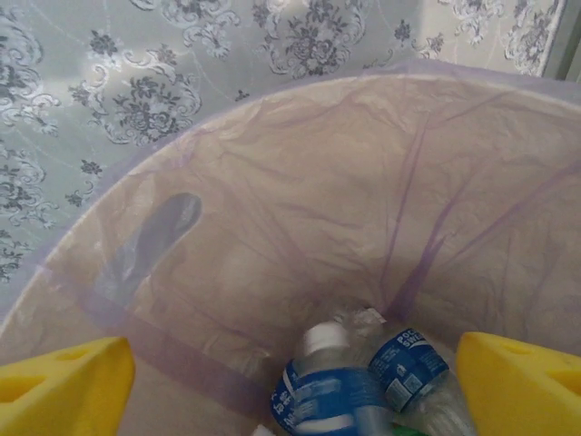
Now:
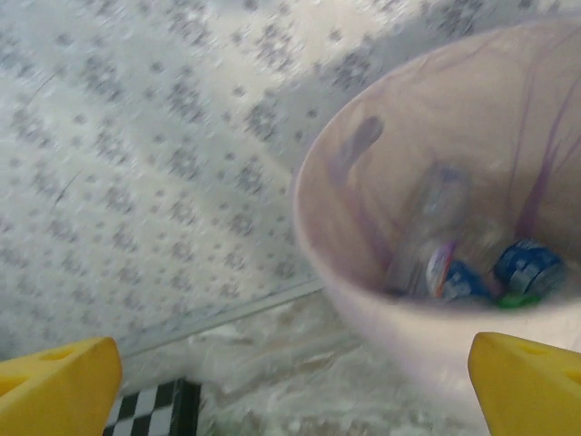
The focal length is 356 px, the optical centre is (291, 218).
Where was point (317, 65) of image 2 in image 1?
[81, 92]
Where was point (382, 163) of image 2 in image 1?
[204, 259]
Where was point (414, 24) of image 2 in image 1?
[246, 42]
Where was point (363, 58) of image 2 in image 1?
[166, 87]
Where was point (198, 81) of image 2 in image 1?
out of view
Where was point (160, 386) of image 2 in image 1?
out of view
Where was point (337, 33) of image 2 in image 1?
[108, 40]
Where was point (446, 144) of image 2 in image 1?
[301, 224]
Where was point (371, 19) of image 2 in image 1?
[169, 23]
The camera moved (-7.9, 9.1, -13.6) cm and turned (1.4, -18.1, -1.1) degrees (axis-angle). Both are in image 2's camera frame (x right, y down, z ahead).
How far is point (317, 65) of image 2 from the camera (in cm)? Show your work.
In image 1: (81, 92)
Lens distortion: small
Corrected for the turn = (81, 92) rotated by (-1.4, 18.1, 1.1) degrees = (215, 113)
Shift in x = 215 - 317 = -102 px
Pixels from centre = 215 - 291 = -76 px
Depth = (focal length * move right - pixels from centre * move ahead) / shift = (356 * (-7.9) - (-76) * (-13.6)) / (-102) = (-2812.4 - 1033.6) / (-102) = -3846 / (-102) = 37.7 cm
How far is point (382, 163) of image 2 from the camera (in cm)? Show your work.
In image 1: (204, 259)
Lens distortion: small
Corrected for the turn = (204, 259) rotated by (-1.4, 18.1, 1.1) degrees = (317, 266)
Shift in y = 266 - 163 = 103 px
Pixels from centre = 266 - 218 = 48 px
Depth = (focal length * move down - pixels from centre * move ahead) / shift = (356 * 9.1 - 48 * (-13.6)) / 103 = (3239.6 - (-652.8)) / 103 = 3892.4 / 103 = 37.8 cm
